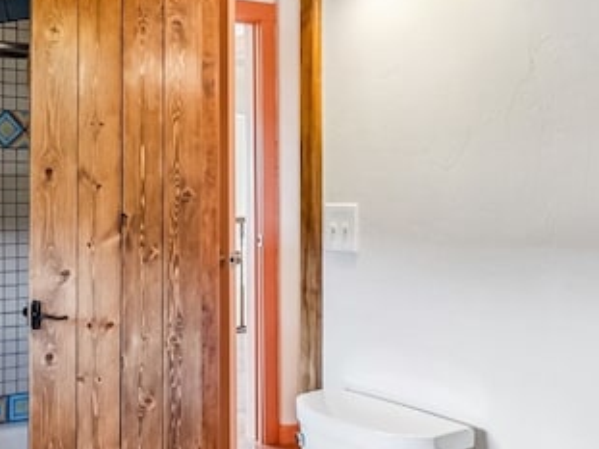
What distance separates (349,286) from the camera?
6.86 ft

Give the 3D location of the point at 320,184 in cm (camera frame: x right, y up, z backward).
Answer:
(5, 11, -218)

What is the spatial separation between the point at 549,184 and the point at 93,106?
52.5 inches

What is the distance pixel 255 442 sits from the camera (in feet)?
12.5

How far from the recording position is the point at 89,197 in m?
2.33

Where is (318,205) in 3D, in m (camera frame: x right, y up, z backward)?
(0.05, 0.05, -2.18)

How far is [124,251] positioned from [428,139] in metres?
1.01

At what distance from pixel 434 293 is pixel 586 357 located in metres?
0.39

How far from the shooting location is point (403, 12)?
6.48 ft

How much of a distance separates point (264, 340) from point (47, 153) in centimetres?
181

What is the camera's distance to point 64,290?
7.49 ft

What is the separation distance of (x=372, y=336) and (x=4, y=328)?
5.52 ft

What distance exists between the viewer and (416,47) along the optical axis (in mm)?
1944

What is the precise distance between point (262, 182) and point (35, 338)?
72.1 inches

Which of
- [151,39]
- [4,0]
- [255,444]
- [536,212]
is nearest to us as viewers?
[536,212]

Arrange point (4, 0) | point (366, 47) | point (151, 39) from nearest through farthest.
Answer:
point (366, 47) → point (151, 39) → point (4, 0)

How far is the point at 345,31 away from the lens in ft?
6.98

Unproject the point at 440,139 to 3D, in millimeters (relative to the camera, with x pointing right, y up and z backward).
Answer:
(315, 191, -1881)

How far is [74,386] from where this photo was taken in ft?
7.52

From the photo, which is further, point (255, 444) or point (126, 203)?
point (255, 444)

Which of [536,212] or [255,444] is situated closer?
[536,212]

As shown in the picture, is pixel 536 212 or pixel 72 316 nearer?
pixel 536 212

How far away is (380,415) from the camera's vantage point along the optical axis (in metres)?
1.84
